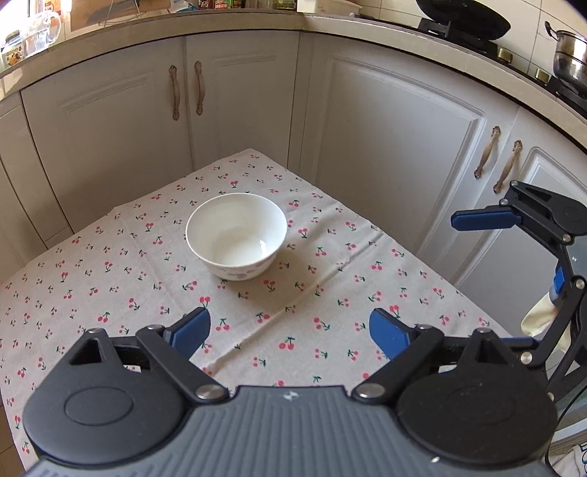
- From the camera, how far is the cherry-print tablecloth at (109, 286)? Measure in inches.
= 10.8
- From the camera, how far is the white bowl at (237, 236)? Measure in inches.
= 13.2
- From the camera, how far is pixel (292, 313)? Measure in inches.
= 10.9
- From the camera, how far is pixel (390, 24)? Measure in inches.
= 16.4
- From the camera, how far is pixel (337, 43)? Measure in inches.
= 22.7
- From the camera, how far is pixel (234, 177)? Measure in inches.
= 16.7
